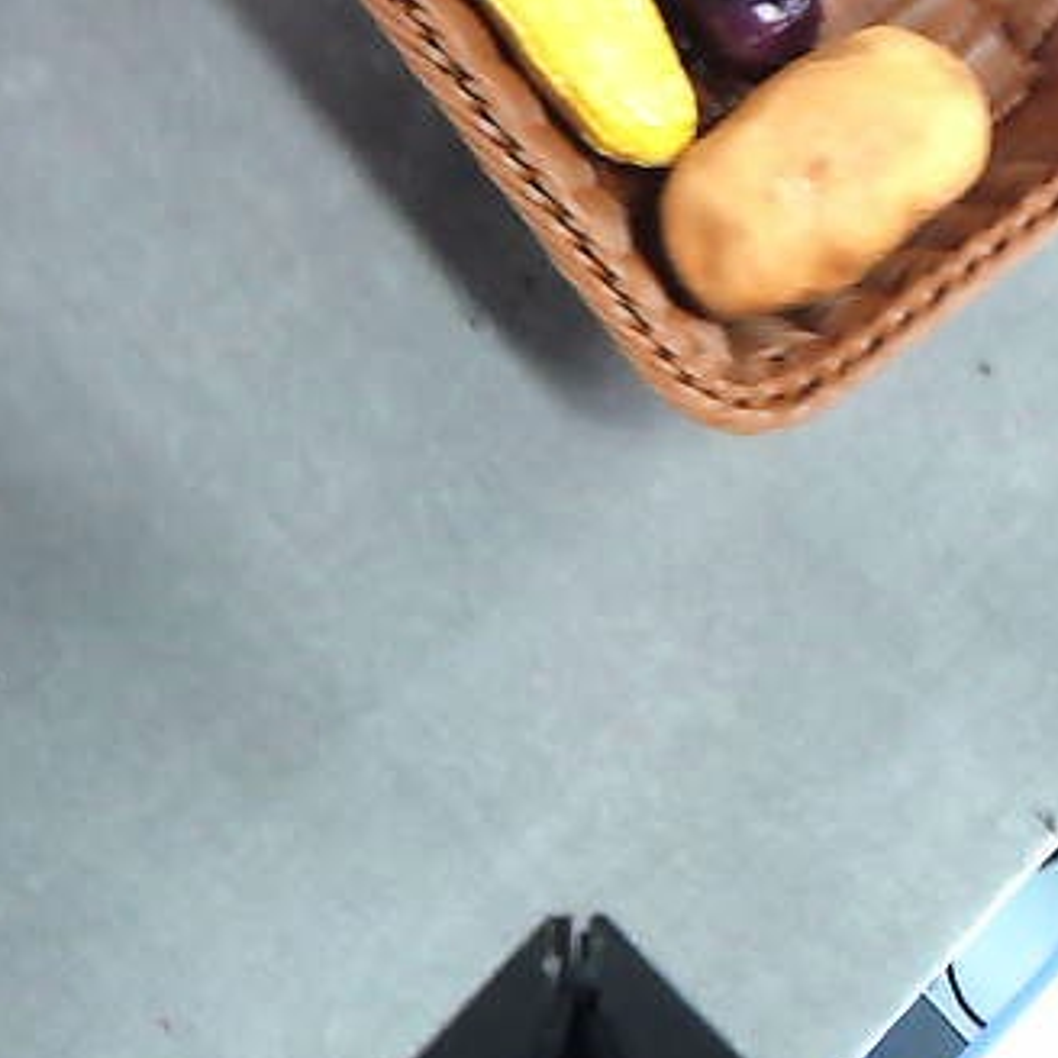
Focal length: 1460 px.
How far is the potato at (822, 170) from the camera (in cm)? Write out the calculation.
Actual size: about 10.2 cm
Endpoints: (683, 286), (957, 60)
Apparent size = sqrt((957 - 683)^2 + (286 - 60)^2) = 355 px
Depth = focal length * actual size / apparent size = 1460 * 10.2 / 355 = 41.9 cm
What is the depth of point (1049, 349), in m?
0.53
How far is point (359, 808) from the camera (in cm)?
43.4
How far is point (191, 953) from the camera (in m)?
0.41
